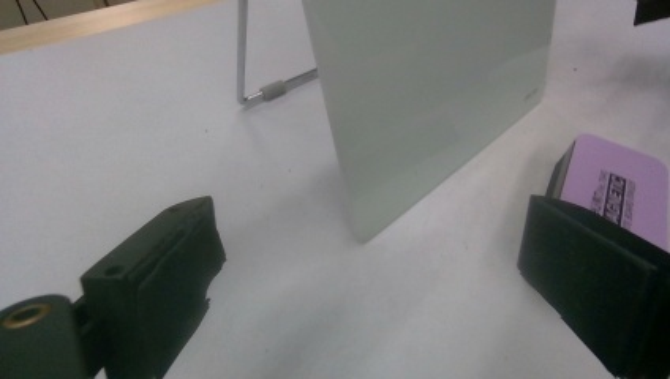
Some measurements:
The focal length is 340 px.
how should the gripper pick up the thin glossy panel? gently, by its edges
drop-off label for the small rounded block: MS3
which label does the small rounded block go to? It goes to MS3.
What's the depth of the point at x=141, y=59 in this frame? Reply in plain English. Maybe 293 mm.
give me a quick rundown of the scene A thin pale panel stands on a white surface with a bent metal rod behind it. A small rounded block with printed text sits to the right. Two dark gripper fingers come in from the lower corners.
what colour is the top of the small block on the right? purple
